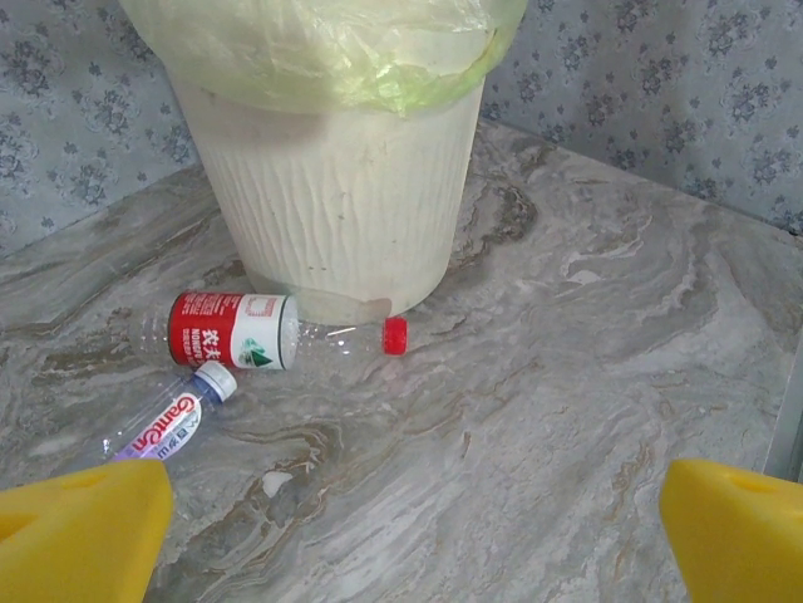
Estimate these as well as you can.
the red label at pixel <202, 317> - width: 5 centimeters
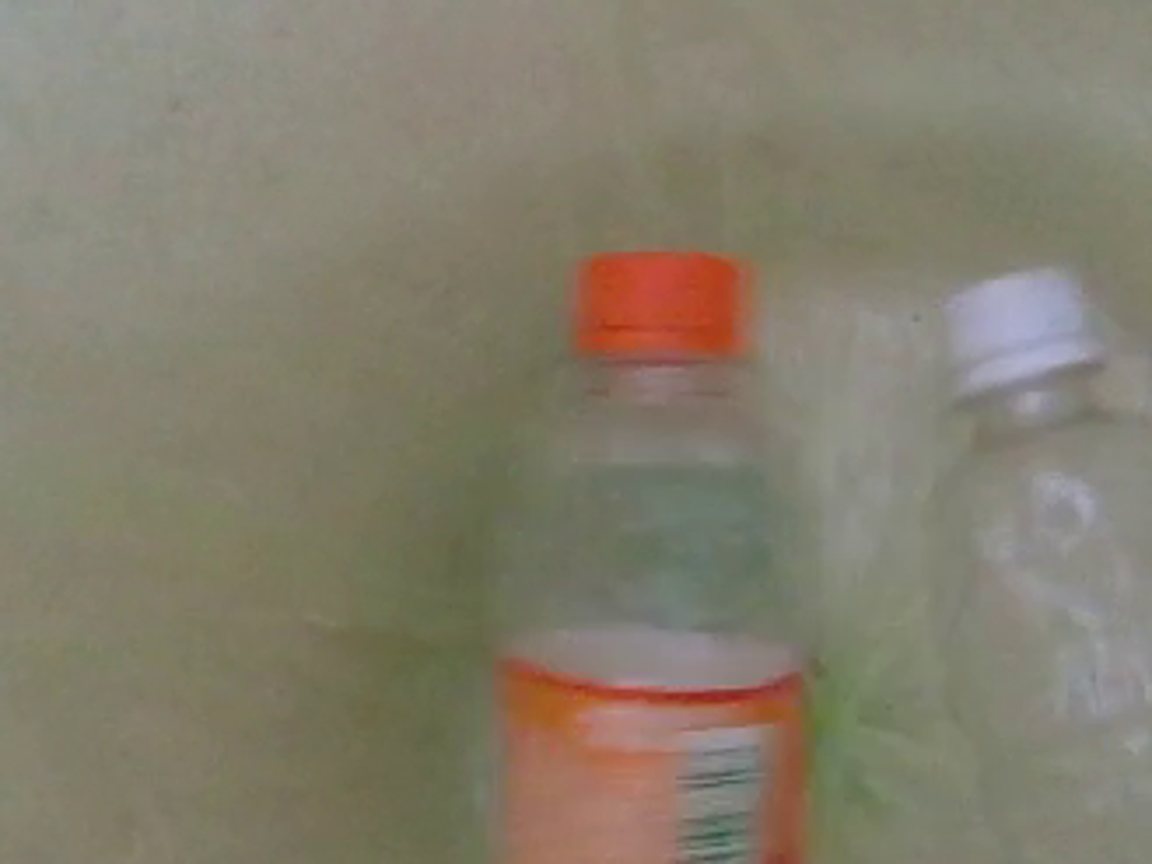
the white cap at pixel <1020, 330> - width: 3 centimeters
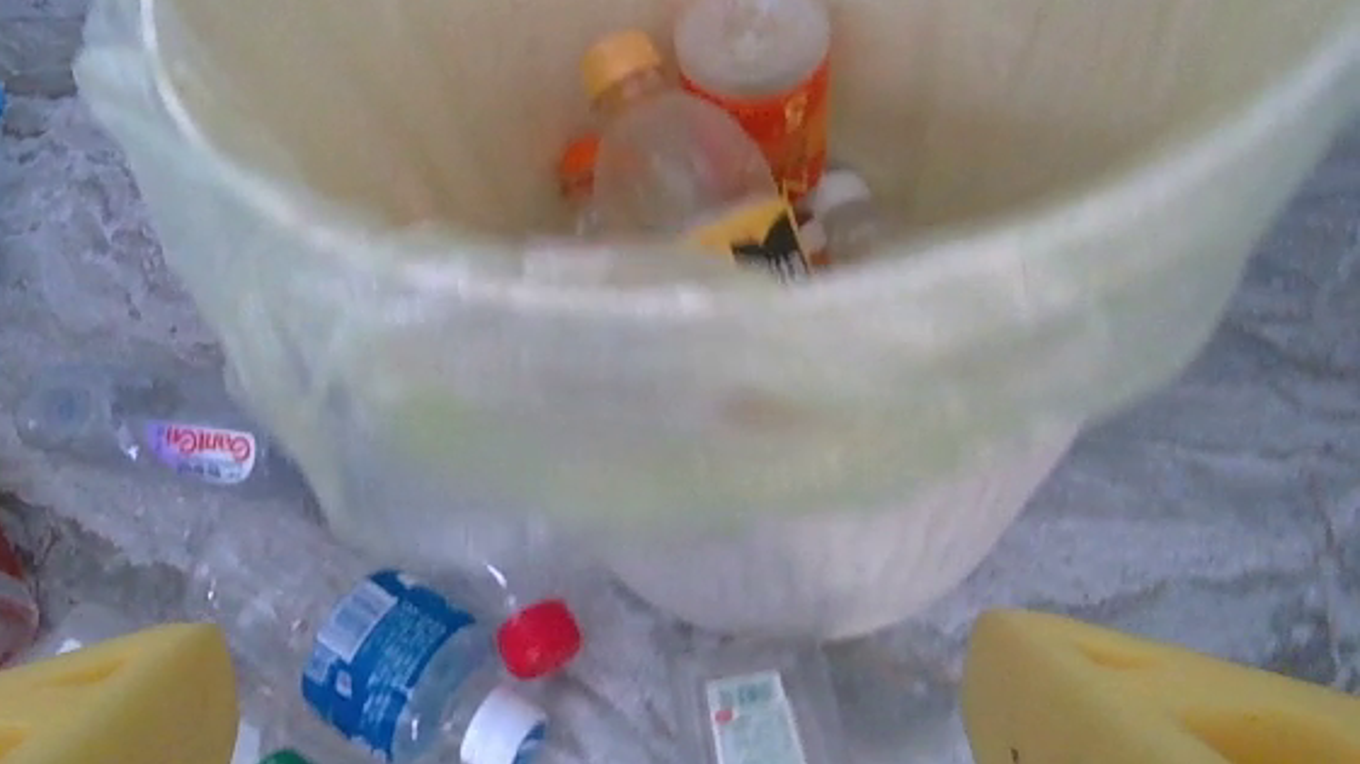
the red cap at pixel <539, 636> - width: 3 centimeters
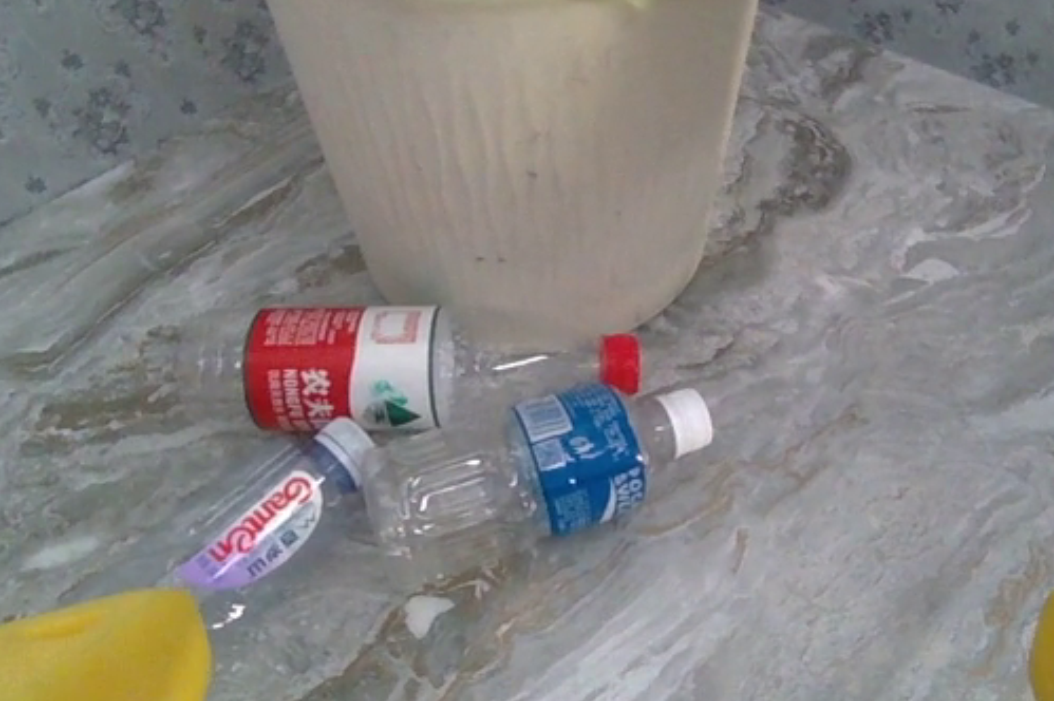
the blue label at pixel <579, 431> - width: 5 centimeters
